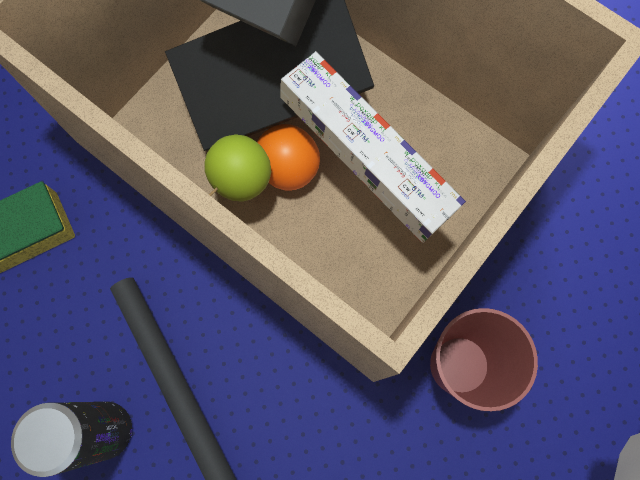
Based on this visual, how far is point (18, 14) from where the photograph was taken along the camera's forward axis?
0.475 m

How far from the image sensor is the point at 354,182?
648mm

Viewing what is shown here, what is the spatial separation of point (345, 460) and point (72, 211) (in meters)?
0.372

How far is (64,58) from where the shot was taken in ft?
1.797

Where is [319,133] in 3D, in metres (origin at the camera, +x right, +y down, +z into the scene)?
(0.000, -0.093, 0.547)

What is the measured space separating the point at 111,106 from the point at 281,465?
40.1cm

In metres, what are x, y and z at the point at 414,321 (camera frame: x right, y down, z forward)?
(0.060, 0.052, 0.396)

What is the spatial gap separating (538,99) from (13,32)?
44.5 cm

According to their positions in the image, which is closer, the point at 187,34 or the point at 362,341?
the point at 362,341

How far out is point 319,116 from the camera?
20.55 inches

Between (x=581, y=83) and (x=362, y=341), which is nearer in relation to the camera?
(x=362, y=341)

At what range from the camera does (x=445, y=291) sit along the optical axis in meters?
0.400

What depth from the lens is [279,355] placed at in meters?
0.608

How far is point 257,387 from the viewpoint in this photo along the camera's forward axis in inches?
23.66

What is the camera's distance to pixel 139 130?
66.4 centimetres

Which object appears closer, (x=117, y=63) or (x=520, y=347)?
(x=520, y=347)

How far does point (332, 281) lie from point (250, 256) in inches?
8.51
